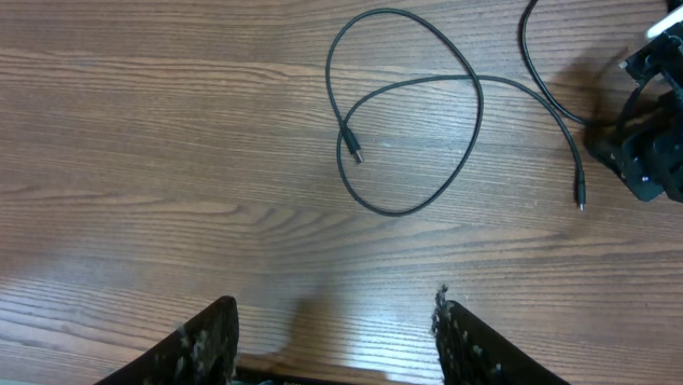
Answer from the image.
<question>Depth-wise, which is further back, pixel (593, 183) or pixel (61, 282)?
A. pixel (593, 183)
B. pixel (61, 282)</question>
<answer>B</answer>
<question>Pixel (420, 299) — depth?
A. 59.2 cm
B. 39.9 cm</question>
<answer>B</answer>
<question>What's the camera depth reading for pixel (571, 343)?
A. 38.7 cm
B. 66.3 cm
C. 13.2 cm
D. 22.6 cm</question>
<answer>A</answer>
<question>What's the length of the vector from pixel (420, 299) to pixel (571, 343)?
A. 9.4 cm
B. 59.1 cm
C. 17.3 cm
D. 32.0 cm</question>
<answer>C</answer>
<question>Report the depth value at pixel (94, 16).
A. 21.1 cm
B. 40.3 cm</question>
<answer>B</answer>
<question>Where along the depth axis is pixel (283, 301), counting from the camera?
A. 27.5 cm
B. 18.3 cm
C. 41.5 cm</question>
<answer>C</answer>
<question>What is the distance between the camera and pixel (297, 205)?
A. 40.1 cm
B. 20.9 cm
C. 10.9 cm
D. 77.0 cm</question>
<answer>A</answer>
